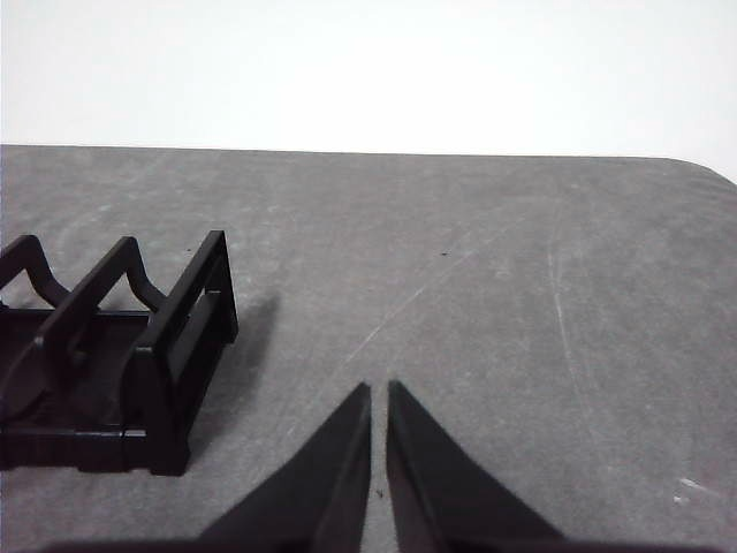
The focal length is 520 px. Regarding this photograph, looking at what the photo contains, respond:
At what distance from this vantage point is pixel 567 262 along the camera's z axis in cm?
45.8

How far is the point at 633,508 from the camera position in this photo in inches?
9.71

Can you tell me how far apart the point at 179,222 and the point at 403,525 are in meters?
0.462

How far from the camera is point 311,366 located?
329 mm

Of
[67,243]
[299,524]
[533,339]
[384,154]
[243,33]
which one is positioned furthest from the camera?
[384,154]

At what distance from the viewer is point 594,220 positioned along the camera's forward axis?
1.765 ft

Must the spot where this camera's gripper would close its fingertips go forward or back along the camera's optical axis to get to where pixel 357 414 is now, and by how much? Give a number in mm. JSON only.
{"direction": "back", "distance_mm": 21}

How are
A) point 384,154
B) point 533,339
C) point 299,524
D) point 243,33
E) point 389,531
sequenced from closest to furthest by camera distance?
point 299,524, point 389,531, point 533,339, point 243,33, point 384,154

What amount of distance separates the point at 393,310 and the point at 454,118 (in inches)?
15.88

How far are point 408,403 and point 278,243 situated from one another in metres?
0.384

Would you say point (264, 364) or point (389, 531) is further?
point (264, 364)

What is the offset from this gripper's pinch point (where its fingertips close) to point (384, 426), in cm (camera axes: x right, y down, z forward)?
(0.2, 5.4, 16.4)

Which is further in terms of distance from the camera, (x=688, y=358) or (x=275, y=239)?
(x=275, y=239)

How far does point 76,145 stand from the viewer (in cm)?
70.6

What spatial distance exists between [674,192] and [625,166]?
0.318 ft

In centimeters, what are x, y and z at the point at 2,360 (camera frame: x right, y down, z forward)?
(-22.6, 5.1, 31.4)

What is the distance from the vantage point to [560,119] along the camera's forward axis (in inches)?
27.61

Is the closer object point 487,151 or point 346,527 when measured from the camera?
point 346,527

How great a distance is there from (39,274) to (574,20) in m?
0.634

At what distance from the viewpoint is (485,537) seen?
0.215 ft

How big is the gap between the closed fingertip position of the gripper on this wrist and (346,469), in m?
0.041

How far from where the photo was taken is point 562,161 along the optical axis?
70.2 cm

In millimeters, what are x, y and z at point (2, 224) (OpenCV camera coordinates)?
(-354, -48, 491)

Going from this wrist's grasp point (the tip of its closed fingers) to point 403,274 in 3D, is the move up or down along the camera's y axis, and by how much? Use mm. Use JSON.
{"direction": "up", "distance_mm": 30}

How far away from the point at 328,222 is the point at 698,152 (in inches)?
21.68

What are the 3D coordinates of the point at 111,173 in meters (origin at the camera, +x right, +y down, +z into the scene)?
(-0.315, -0.120, 0.618)

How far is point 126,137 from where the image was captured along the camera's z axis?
0.707 m
